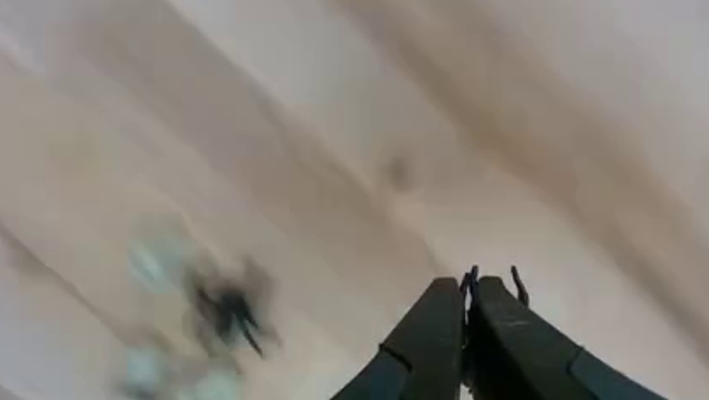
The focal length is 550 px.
farther of the spot at (633, 114) and the small trinket near (230, 311) ... The small trinket near (230, 311)
which nearer the spot at (667, 87) or the spot at (205, 285) ... The spot at (667, 87)
the spot at (127, 343) camera depth ... 182 millimeters
farther from viewpoint the spot at (437, 372) vs the spot at (29, 316) ... The spot at (29, 316)
the spot at (664, 382) camera depth ... 157 millimeters
Euclidean distance the spot at (205, 285) to the spot at (29, 316) ... 60 millimeters
